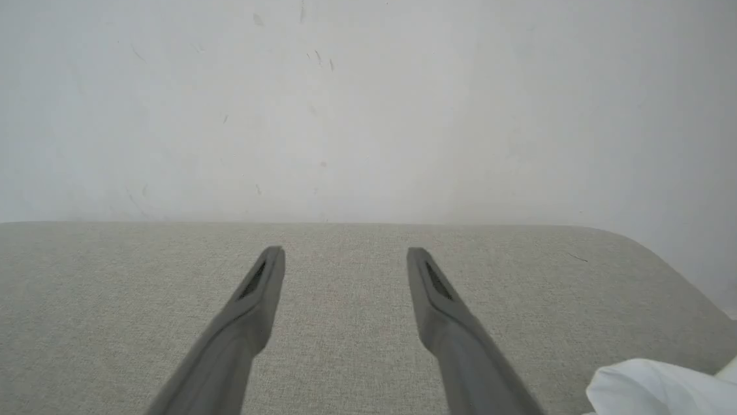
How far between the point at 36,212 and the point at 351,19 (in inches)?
30.61

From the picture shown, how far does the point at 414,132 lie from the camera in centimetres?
51.5

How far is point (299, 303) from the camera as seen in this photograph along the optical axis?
29.4 centimetres

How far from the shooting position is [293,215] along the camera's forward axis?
602 millimetres

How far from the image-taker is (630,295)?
322mm

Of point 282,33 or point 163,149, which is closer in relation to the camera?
point 282,33

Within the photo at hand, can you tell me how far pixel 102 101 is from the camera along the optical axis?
50.7 centimetres

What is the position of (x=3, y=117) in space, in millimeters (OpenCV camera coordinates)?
(-678, -170, 528)

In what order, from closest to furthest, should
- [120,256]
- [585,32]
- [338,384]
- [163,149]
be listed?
[338,384] < [120,256] < [585,32] < [163,149]

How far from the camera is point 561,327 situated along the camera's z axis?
28.1 centimetres

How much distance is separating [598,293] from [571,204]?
11.18 inches

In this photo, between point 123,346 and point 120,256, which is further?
point 120,256

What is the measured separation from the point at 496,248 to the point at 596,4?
33.9cm

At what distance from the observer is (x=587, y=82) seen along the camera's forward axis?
46.9 centimetres

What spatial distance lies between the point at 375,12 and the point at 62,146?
24.15 inches

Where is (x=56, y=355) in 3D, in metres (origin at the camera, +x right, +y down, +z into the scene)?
(-0.254, 0.121, 0.234)

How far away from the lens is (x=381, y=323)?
0.911ft

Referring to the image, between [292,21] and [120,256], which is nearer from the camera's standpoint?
[120,256]

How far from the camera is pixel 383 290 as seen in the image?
316 mm

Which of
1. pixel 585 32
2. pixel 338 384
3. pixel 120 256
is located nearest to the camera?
pixel 338 384

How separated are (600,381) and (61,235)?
0.63 metres

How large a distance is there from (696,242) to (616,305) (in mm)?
462

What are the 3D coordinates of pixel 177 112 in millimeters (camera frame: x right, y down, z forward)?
(-315, -157, 513)
